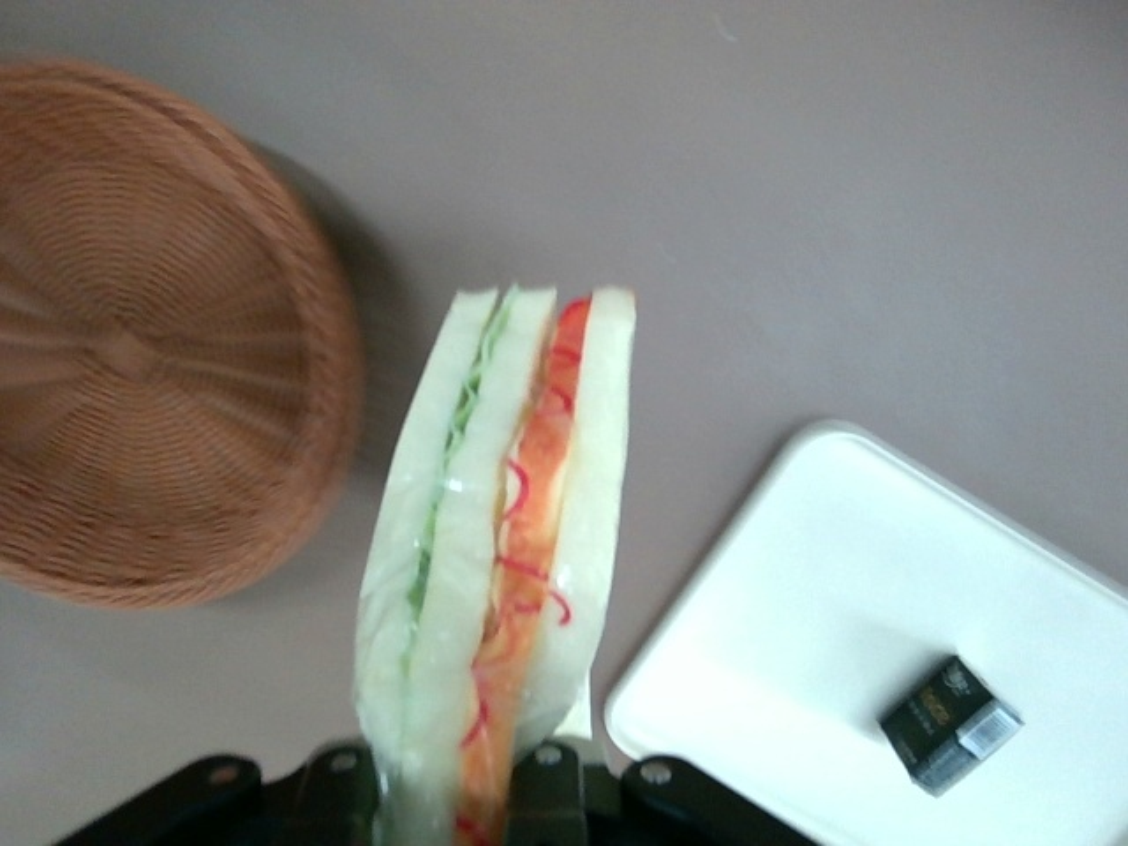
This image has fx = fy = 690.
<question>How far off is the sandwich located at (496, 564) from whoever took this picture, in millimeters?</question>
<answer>118</answer>
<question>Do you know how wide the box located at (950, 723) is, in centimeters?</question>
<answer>6.9</answer>
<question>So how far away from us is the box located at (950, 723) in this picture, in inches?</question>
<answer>16.5</answer>
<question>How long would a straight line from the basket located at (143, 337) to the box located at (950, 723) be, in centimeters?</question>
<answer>54.1</answer>
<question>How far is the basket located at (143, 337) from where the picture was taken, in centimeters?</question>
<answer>40.2</answer>
